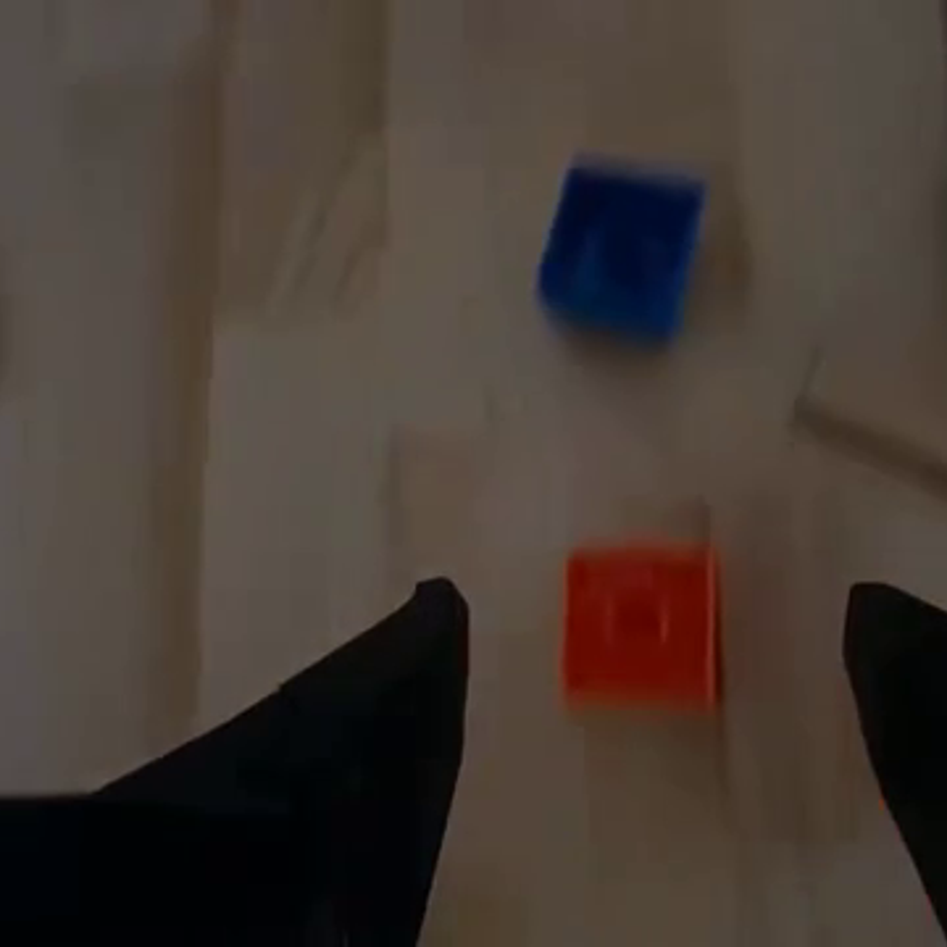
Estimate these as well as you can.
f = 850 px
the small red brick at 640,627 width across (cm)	3
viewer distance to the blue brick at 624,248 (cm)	19
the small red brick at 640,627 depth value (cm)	18
